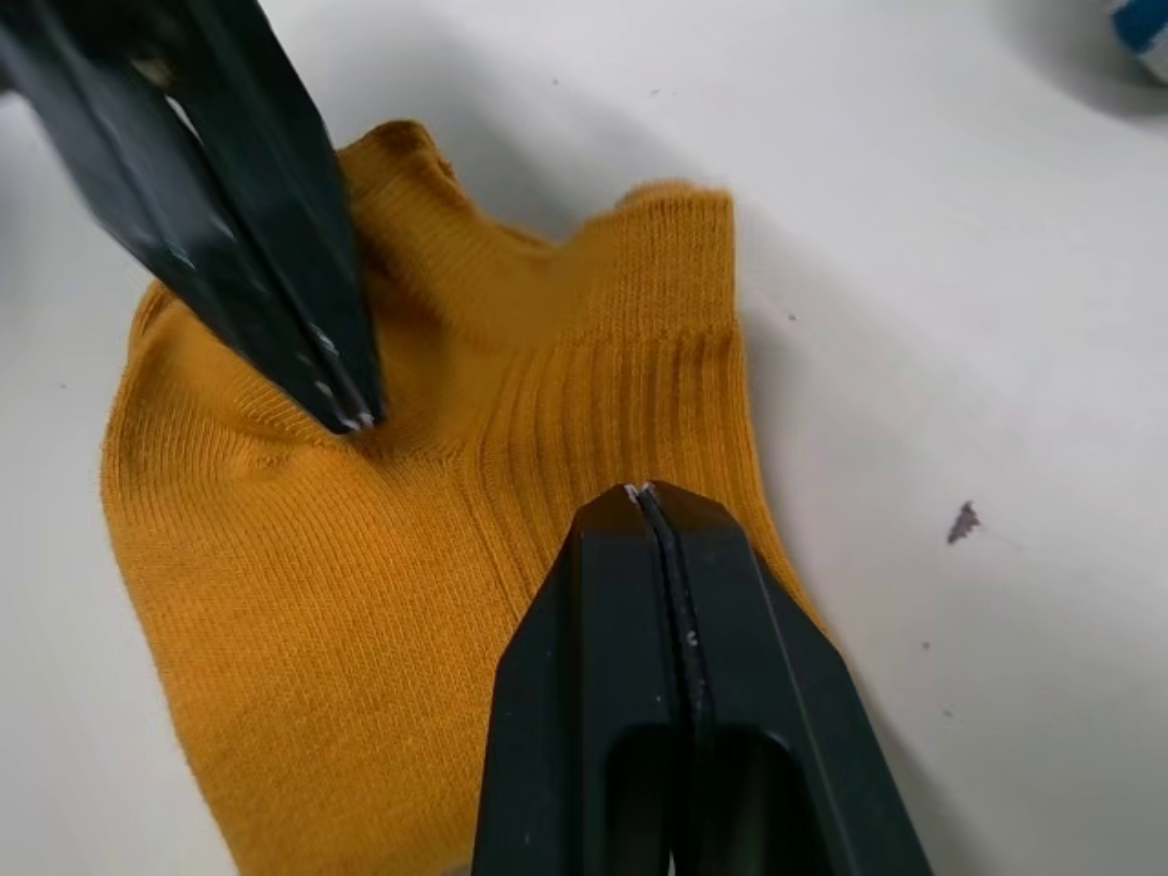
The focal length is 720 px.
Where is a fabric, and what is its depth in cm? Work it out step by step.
Position in the image: (334, 588)
Endpoints: (117, 558), (750, 431)
Span in the image = √((750 − 117)² + (558 − 431)²) = 646 px
Actual span ≈ 10.0 cm
Distance from the camera = focal length × actual span ÷ span in the image = 720 × 10.0 ÷ 646 = 11.1 cm
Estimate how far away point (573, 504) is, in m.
0.104
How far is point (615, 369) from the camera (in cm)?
10.8
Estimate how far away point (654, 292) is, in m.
0.113
